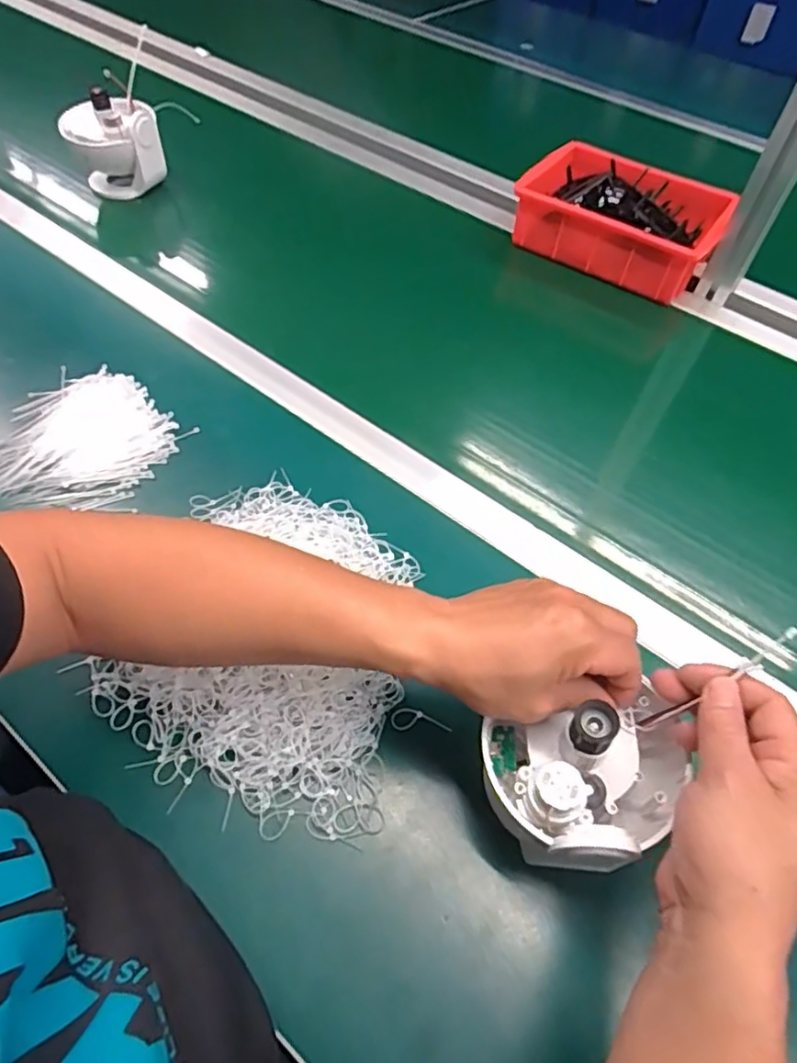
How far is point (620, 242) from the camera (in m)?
0.746
